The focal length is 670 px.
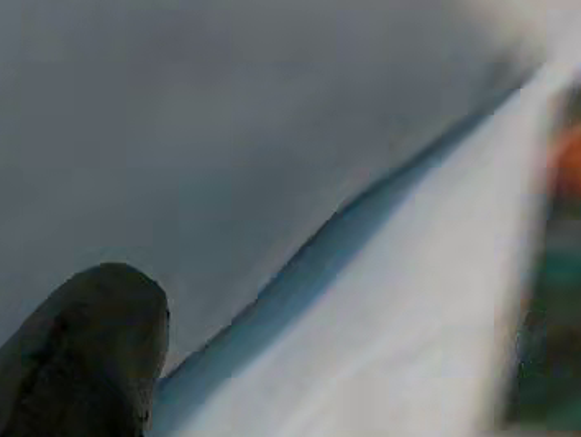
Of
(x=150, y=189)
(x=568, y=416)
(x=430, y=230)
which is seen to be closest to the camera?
(x=568, y=416)

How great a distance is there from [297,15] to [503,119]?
0.389 ft

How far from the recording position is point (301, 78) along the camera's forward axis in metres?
0.25

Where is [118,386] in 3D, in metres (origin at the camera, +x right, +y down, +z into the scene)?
(-0.020, 0.020, 0.081)

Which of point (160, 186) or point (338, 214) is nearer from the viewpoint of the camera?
point (160, 186)

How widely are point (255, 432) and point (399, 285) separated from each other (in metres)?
0.08

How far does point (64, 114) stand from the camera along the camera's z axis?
0.21 m

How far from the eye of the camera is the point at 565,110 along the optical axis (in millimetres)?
289

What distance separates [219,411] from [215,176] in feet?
0.30

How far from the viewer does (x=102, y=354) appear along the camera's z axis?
0.08 meters

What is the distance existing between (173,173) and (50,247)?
4.6 centimetres

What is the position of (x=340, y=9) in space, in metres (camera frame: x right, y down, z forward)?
(0.020, -0.082, 0.264)

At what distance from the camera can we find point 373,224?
0.30 metres

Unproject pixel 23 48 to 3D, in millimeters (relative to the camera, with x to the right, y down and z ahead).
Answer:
(-80, -51, 209)

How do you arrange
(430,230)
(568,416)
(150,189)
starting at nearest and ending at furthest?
(568,416)
(150,189)
(430,230)

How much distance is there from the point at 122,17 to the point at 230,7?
0.129 ft

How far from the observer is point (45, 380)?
7.0 centimetres

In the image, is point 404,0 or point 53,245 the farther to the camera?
point 404,0

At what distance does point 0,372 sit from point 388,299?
0.670 feet

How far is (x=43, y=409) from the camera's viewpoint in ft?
0.22

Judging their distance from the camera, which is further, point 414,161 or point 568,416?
point 414,161

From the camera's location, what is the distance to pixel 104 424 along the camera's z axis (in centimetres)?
7.6

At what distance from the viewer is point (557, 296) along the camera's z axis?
0.22 metres
